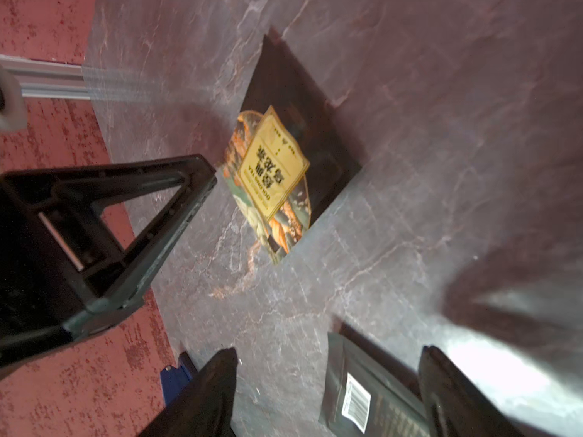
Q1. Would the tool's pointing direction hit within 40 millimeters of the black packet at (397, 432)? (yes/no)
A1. No.

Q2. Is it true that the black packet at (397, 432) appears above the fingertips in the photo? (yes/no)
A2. No.

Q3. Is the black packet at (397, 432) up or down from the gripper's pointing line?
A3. It's down in the gripper's frame.

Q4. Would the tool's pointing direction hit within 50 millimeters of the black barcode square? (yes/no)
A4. No.

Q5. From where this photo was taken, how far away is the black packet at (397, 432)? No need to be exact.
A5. Estimated at 140 millimeters.

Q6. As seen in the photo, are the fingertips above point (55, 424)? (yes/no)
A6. Yes.

